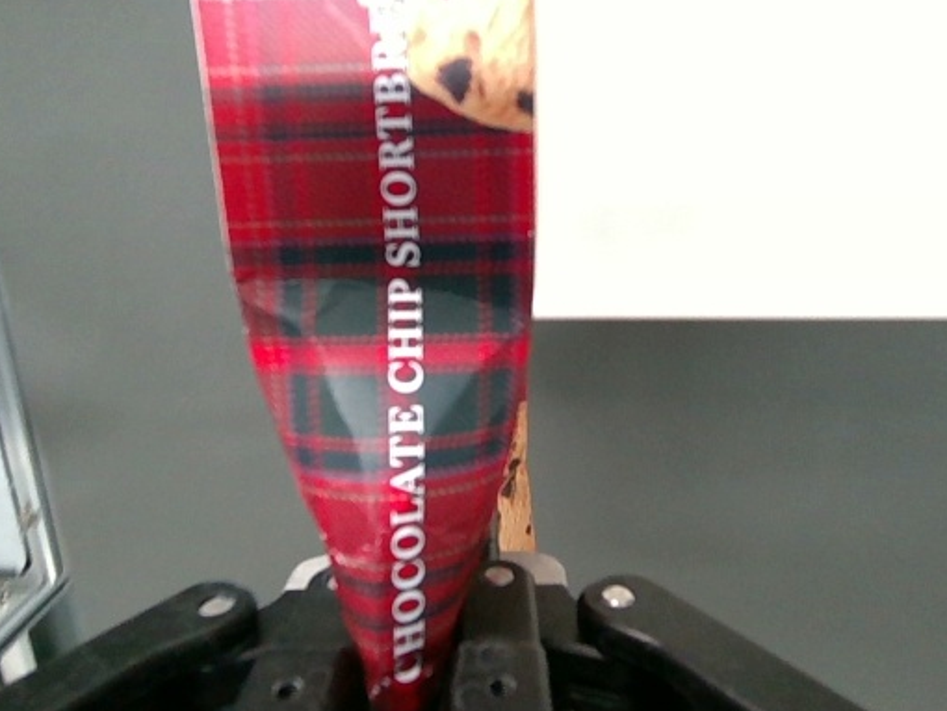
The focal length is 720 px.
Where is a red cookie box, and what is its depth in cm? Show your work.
Pixel: (374, 253)
Edges: (237, 285), (532, 277)
Size in the image = sqrt((532 - 237)^2 + (285 - 277)^2) = 295 px
Real size: about 3.7 cm
Distance = focal length * real size / size in the image = 720 * 3.7 / 295 = 9.0 cm
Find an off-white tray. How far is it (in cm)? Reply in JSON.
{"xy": [795, 69], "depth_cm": 37.8}
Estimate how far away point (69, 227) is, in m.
0.46
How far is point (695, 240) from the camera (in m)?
0.41
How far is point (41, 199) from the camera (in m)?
0.46
